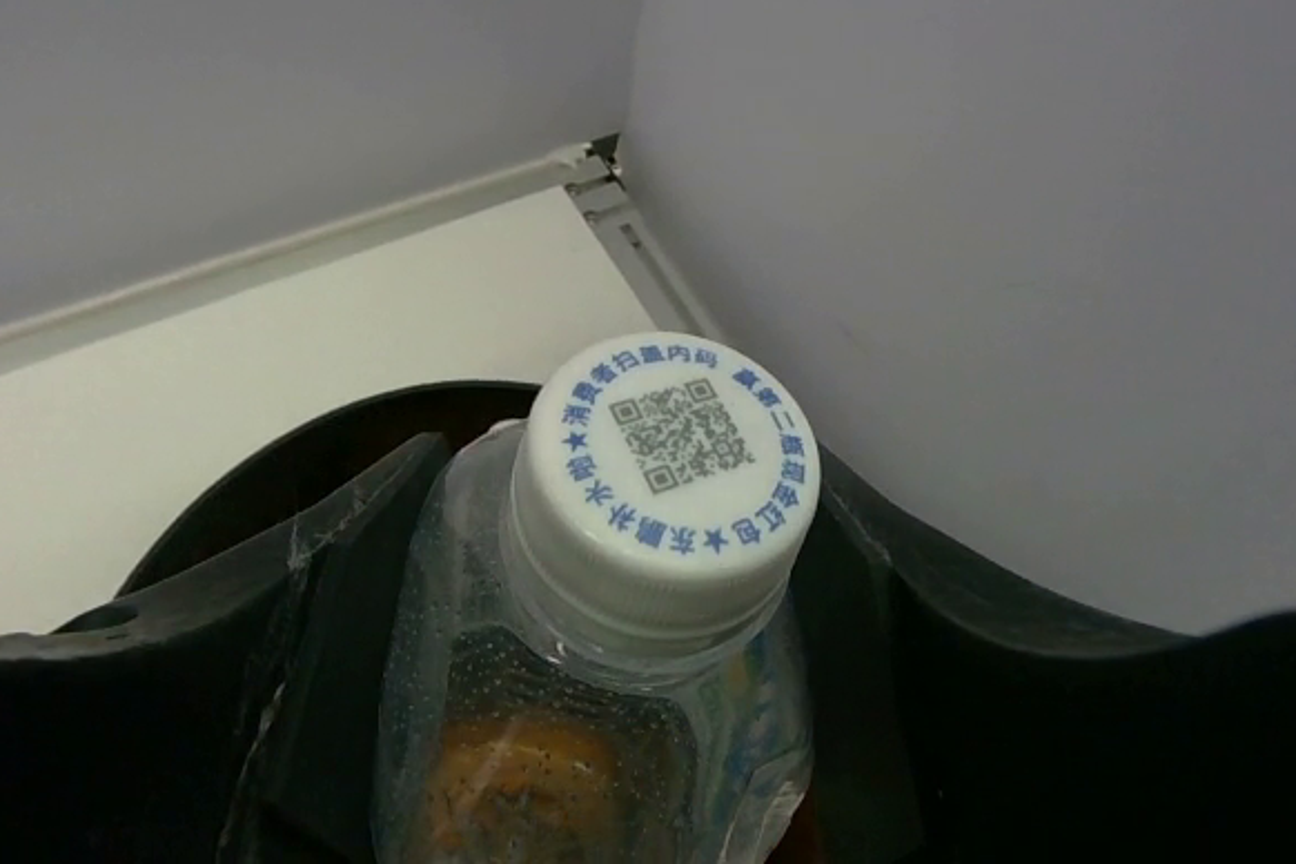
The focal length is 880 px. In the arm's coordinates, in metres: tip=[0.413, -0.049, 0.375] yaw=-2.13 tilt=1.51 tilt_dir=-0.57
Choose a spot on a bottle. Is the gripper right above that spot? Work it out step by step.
Bottle: pixel (597, 684)
Spot straight below the gripper: (550, 792)
Error right in the picture ≈ -0.003 m
Error up in the picture ≈ -0.044 m, ignoring height (the point only appears above the landing spot because of the viewpoint)
Picture right, in the arm's axes = (cos(yaw), sin(yaw)) = (cos(-2.13), sin(-2.13)) = (-0.531, -0.848)
Picture up, in the arm's axes = (-sin(yaw), cos(yaw)) = (0.848, -0.531)
Move = error right · picture right + error up · picture up = -0.003 · (-0.531, -0.848) + (-0.044) · (0.848, -0.531) = (-0.036, 0.026) m
Target = tip + move = (0.413, -0.049) + (-0.036, 0.026) = (0.377, -0.023) m
Length of the move = √((-0.036)² + 0.026²) = 0.044 m
Lined up (within 0.02 m)? 0.044 ≥ 0.02, so no
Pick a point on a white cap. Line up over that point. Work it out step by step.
White cap: pixel (666, 464)
Spot straight below the gripper: (550, 792)
Error right in the picture ≈ 0.003 m
Error up in the picture ≈ -0.027 m, ignoring height (the point only appears above the landing spot because of the viewpoint)
Picture right, in the arm's axes = (cos(yaw), sin(yaw)) = (cos(-2.13), sin(-2.13)) = (-0.531, -0.848)
Picture up, in the arm's axes = (-sin(yaw), cos(yaw)) = (0.848, -0.531)
Move = error right · picture right + error up · picture up = 0.003 · (-0.531, -0.848) + (-0.027) · (0.848, -0.531) = (-0.024, 0.012) m
Target = tip + move = (0.413, -0.049) + (-0.024, 0.012) = (0.389, -0.037) m
Length of the move = √((-0.024)² + 0.012²) = 0.027 m
Lined up before the move (within 0.02 m)? 0.027 ≥ 0.02, so no
